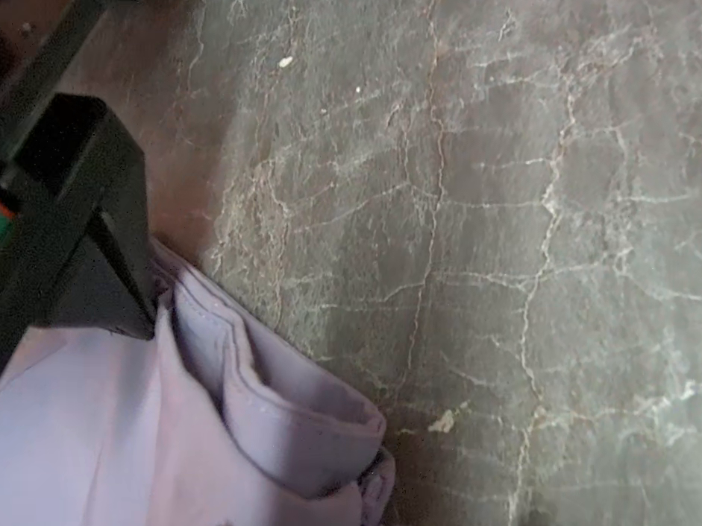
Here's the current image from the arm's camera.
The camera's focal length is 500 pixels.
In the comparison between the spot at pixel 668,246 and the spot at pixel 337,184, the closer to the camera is the spot at pixel 668,246.
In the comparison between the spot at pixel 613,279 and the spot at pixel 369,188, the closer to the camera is the spot at pixel 613,279.
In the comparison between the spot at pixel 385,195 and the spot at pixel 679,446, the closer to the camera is the spot at pixel 679,446.
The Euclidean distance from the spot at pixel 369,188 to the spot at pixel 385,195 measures 0.7 centimeters.
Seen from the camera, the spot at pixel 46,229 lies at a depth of 10.2 centimeters.
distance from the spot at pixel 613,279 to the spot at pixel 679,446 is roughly 3.6 centimeters
